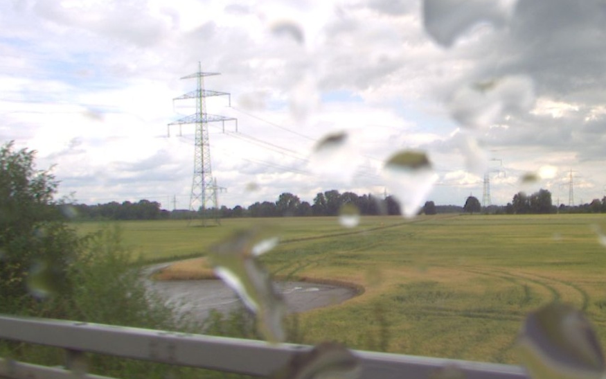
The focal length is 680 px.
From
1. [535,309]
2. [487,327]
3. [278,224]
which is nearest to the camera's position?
[278,224]

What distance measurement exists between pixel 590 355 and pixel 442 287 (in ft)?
77.4

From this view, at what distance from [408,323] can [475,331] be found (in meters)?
4.15

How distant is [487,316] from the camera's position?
33.1 metres

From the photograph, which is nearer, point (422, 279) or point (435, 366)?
point (435, 366)

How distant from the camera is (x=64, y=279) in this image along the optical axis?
10.4m

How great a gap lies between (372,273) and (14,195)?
49567 millimetres

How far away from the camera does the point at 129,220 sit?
358 inches

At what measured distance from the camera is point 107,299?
7.96 metres

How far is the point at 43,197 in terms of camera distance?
1132 centimetres

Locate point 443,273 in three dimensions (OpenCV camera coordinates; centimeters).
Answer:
(1222, 697, 5764)

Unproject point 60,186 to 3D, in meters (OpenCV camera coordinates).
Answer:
(-3.70, -0.02, 11.47)

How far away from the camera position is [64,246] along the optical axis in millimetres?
10895

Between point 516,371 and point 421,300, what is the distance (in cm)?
2115

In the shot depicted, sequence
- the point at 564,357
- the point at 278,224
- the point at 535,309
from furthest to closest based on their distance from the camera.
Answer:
the point at 535,309, the point at 564,357, the point at 278,224

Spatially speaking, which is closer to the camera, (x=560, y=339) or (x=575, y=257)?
(x=560, y=339)

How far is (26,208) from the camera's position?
1064 centimetres

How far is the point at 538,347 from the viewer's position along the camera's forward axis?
80.5 feet

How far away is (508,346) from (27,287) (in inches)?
754

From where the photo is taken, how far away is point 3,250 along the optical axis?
9832 millimetres

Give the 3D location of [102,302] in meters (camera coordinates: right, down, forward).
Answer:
(-2.18, 1.22, 7.97)

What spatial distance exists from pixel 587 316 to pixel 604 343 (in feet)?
27.1

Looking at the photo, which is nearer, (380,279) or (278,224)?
(278,224)
